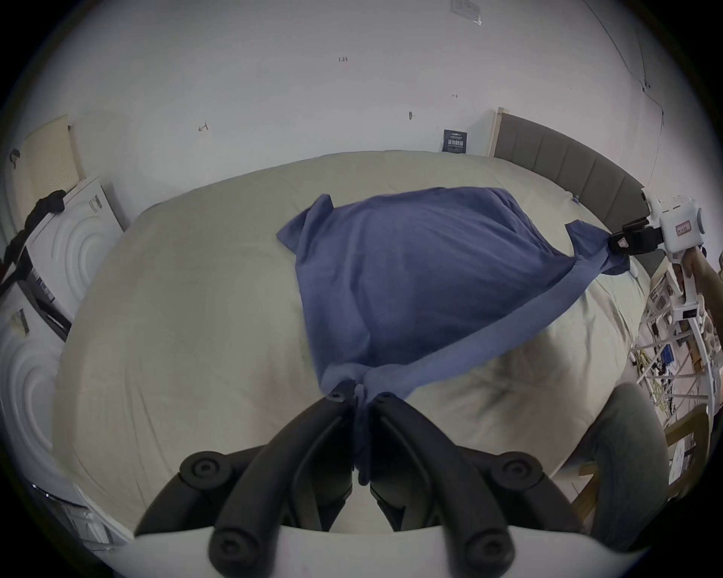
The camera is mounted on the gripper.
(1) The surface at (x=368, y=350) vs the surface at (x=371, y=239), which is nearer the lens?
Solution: The surface at (x=368, y=350).
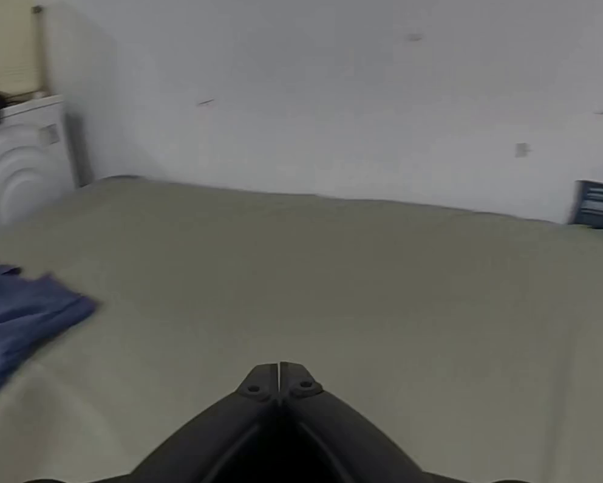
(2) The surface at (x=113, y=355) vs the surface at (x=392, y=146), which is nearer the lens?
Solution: The surface at (x=113, y=355).
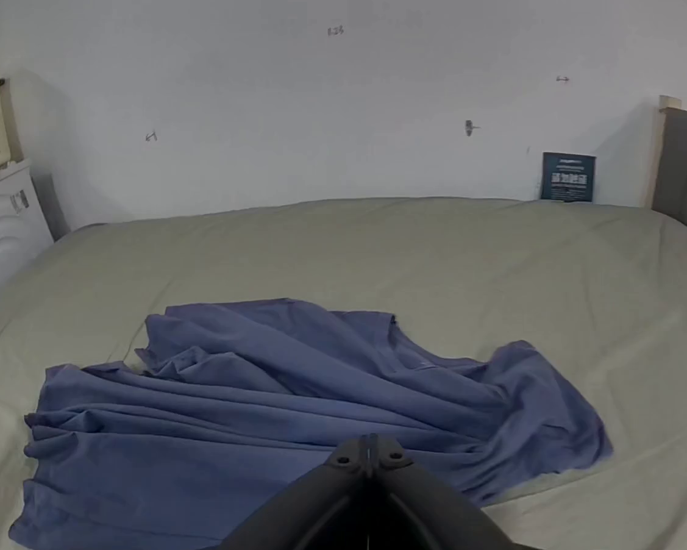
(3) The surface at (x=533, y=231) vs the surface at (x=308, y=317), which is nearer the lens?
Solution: The surface at (x=308, y=317).
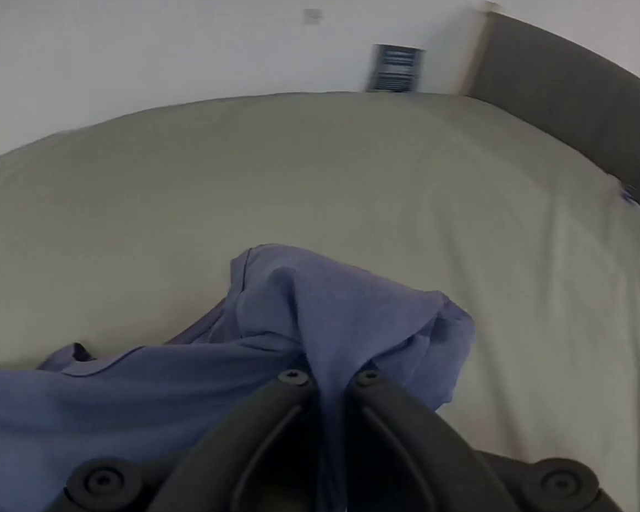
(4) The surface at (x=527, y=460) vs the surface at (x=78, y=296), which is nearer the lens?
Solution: The surface at (x=527, y=460).
